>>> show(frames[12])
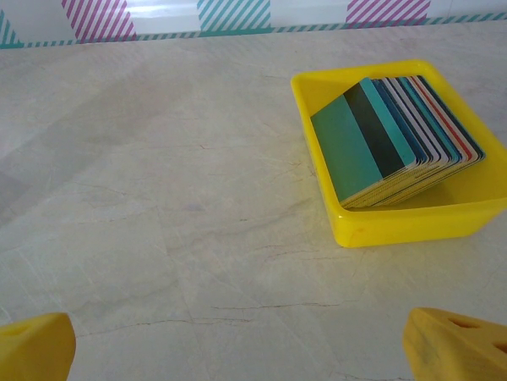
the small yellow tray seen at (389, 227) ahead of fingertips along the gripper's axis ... 0.080 metres
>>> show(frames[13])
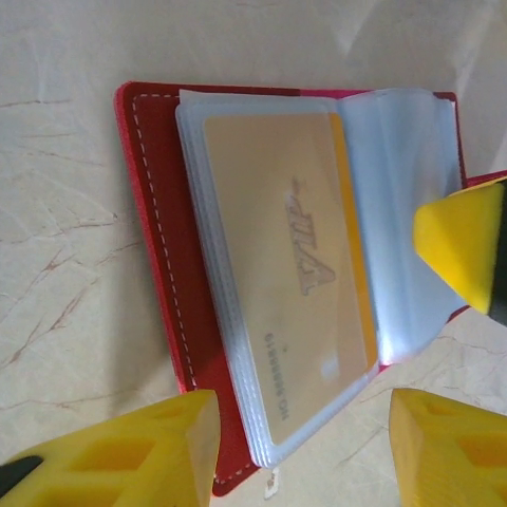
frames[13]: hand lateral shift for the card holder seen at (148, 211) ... left 0.034 metres
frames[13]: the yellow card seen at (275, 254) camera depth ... 0.109 metres
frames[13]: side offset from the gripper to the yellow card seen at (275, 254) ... left 0.007 metres
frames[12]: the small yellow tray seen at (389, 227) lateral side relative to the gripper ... right
